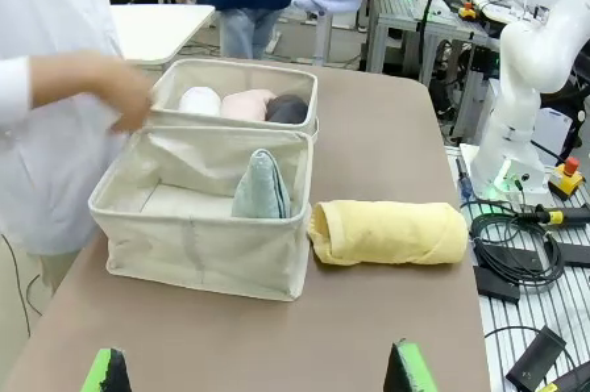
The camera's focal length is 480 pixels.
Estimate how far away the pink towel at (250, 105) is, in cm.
91.7
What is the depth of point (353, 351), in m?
0.575
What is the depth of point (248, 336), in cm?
59.1
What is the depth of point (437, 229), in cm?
64.6
